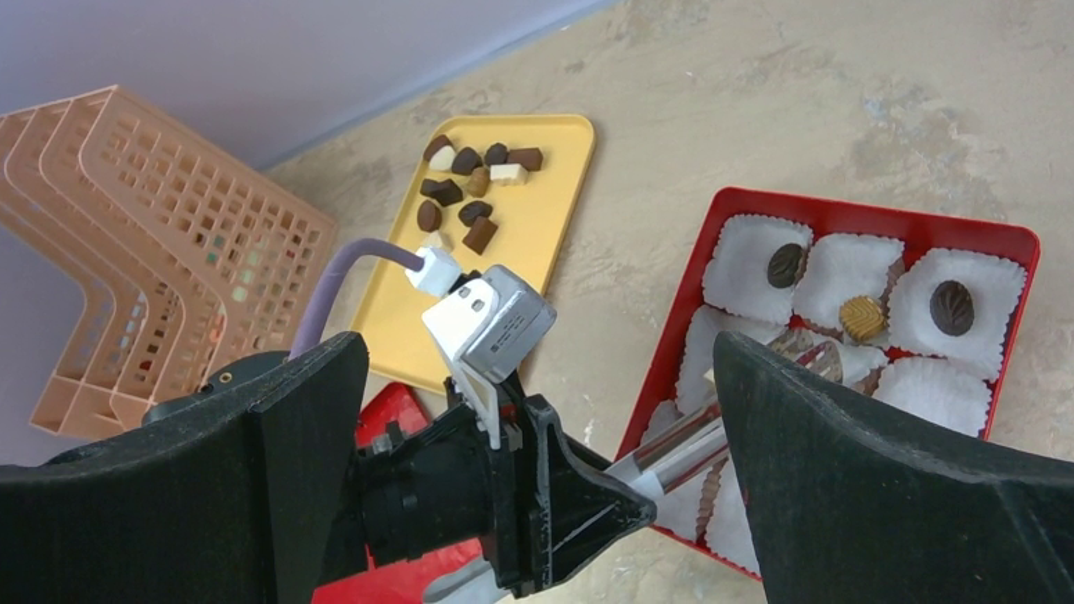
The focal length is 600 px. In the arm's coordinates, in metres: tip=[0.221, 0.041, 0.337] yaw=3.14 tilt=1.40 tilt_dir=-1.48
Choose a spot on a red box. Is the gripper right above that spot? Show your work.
Red box: pixel (927, 230)
Where the gripper would land: (768, 499)
Error right in the picture ≈ 0.135 m
Error up in the picture ≈ 0.158 m
Picture right, in the arm's axes = (cos(yaw), sin(yaw)) = (cos(3.14), sin(3.14)) = (-1.000, 0.002)
Picture up, in the arm's axes = (-sin(yaw), cos(yaw)) = (-0.002, -1.000)
Move = error right × picture right + error up × picture up = 0.135 × (-1.000, 0.002) + 0.158 × (-0.002, -1.000) = (-0.135, -0.158) m
Target = tip + move = (0.221, 0.041) + (-0.135, -0.158) = (0.086, -0.117) m
Distance to move = √((-0.135)² + (-0.158)²) = 0.208 m
Lined up (within 0.02 m)? 0.208 ≥ 0.02, so no
